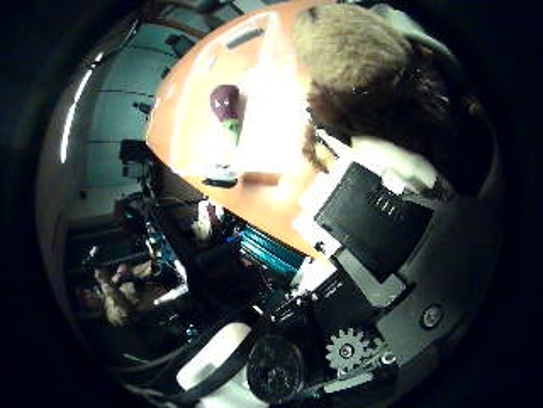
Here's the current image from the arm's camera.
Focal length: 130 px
The camera's distance to the purple eggplant seen at column 226, row 106 comes out to 12 in.
The estimated distance from the surface at column 257, row 184 to the purple eggplant seen at column 226, row 106 is 10 in.
The camera depth at the surface at column 170, row 116 is 29 in.
